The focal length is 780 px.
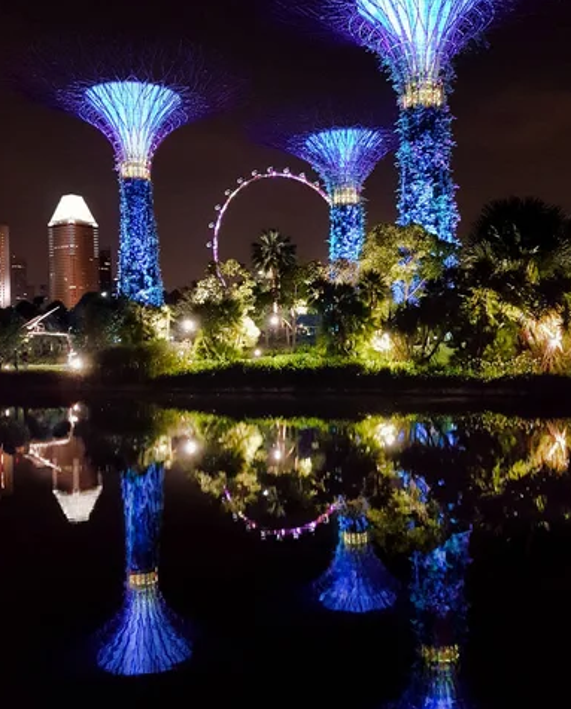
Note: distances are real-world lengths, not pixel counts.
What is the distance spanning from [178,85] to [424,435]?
98.4 feet

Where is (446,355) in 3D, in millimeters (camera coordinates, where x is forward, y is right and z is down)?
(29732, 6149, 29)

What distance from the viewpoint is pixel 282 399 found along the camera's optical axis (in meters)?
27.6

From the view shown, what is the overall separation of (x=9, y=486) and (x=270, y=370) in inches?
723

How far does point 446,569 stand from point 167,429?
42.2 ft

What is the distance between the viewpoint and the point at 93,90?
1571 inches

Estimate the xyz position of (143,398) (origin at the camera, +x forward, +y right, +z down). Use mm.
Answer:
(29871, -5380, 1673)

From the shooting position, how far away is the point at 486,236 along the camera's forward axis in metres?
27.4

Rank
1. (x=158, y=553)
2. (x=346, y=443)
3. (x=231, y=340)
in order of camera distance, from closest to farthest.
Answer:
1. (x=158, y=553)
2. (x=346, y=443)
3. (x=231, y=340)

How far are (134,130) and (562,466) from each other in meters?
35.8

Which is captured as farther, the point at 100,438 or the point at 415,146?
the point at 415,146

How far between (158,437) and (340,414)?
6173mm

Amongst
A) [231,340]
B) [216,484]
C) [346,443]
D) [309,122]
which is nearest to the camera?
[216,484]

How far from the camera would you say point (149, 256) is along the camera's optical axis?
44.7m

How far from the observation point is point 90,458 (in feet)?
47.0

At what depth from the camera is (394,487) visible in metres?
10.4

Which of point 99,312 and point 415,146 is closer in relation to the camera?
point 415,146

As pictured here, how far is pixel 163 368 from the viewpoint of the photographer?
32854 millimetres

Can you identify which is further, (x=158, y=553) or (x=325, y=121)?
(x=325, y=121)

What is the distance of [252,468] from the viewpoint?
41.3 ft

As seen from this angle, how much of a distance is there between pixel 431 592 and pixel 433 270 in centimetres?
2406

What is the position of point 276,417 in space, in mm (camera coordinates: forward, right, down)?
(21522, -245, 1743)

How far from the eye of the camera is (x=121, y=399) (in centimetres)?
2969
